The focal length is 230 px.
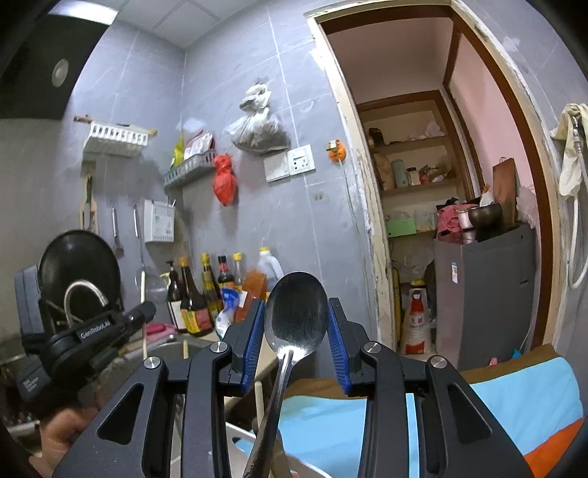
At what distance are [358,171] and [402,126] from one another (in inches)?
62.88

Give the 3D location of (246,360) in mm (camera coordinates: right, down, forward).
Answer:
(-18, 45, 79)

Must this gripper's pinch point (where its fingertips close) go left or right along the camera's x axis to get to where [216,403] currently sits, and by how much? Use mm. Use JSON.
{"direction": "left", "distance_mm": 25}

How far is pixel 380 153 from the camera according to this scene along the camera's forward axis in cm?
174.7

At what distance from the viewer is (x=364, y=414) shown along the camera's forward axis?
0.764 feet

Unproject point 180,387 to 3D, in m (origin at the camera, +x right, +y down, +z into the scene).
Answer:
(-0.041, 0.052, 0.064)

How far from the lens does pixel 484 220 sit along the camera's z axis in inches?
33.18

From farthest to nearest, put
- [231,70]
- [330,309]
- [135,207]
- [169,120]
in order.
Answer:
[169,120], [231,70], [135,207], [330,309]

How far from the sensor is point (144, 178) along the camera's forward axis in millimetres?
757

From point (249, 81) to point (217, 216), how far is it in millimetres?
588

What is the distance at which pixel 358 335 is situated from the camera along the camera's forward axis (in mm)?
90

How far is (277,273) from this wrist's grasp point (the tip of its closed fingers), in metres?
0.549

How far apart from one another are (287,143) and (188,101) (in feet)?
2.276

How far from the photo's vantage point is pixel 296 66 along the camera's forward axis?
2.144ft

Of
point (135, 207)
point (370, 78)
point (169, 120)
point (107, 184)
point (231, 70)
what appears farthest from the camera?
point (370, 78)

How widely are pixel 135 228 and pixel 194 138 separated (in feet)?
1.437

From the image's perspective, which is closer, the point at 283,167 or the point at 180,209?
the point at 283,167

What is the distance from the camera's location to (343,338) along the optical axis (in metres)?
0.088

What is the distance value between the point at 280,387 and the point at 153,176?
0.983 m

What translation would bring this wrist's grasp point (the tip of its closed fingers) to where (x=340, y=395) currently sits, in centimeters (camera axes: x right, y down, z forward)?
(7.5, 19.7, 16.2)

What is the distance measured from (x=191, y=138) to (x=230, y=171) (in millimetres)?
358

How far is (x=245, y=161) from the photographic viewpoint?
30.60 inches

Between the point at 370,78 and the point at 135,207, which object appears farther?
the point at 370,78

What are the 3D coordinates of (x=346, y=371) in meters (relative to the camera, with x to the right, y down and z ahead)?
(0.020, 0.046, 0.073)

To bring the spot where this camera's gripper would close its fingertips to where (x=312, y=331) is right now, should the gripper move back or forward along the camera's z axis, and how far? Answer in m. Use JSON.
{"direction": "back", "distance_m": 0.022}

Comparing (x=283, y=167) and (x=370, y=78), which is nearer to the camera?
(x=283, y=167)

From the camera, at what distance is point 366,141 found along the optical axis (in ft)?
2.137
